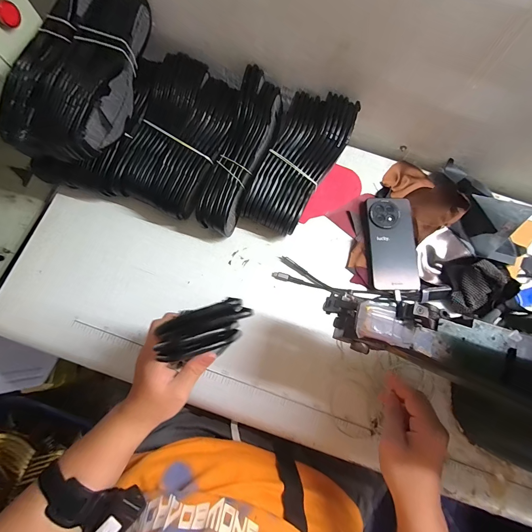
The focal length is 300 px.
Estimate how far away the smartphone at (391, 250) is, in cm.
50.8
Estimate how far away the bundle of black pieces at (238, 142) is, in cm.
49.5
